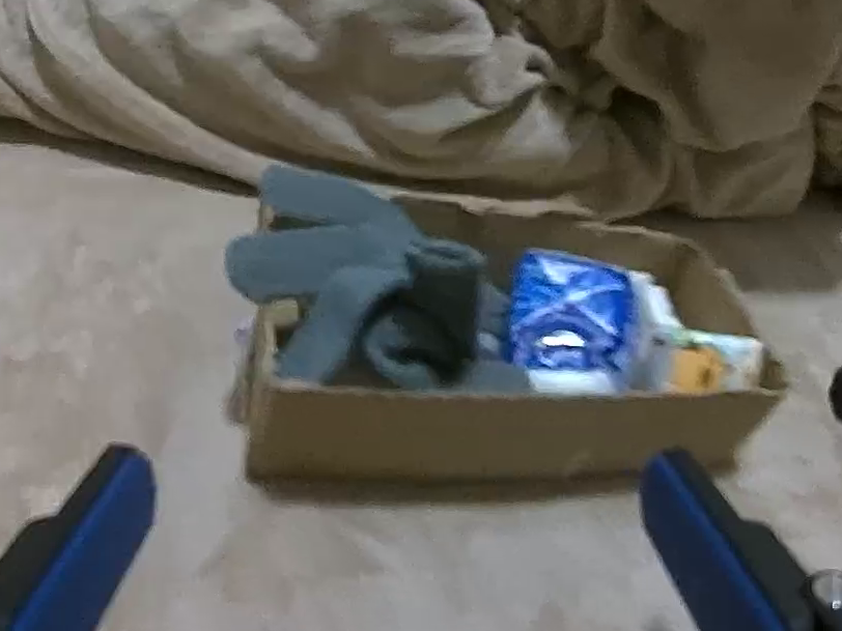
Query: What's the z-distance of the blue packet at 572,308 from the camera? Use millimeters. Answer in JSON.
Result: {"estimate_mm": 287}
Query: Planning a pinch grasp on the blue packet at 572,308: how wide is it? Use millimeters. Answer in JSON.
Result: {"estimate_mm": 60}
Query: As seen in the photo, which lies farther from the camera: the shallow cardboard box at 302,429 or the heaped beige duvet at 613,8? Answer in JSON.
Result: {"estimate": "heaped beige duvet"}
